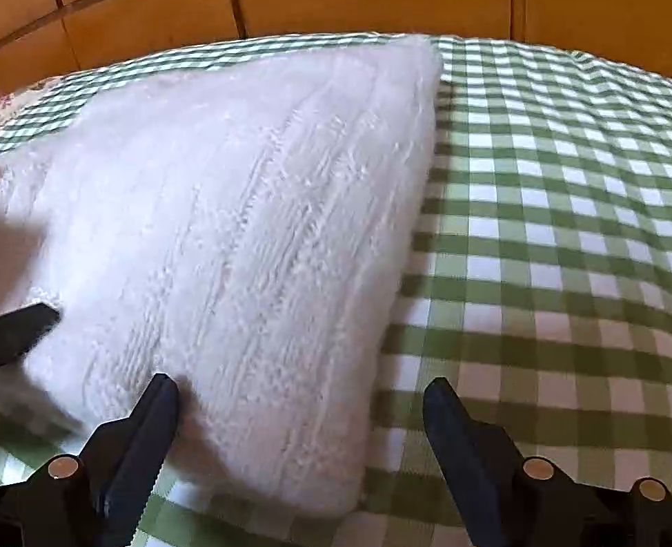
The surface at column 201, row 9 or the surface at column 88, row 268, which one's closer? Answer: surface at column 88, row 268
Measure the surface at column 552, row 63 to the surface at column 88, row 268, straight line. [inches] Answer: 17.4
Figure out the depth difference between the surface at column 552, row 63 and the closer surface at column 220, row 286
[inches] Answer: 9.2
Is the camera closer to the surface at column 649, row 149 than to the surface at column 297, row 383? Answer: No.
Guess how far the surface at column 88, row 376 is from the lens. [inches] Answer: 4.7
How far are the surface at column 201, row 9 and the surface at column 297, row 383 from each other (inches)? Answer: 25.6
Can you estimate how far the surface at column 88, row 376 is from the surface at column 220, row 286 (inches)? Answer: 2.1
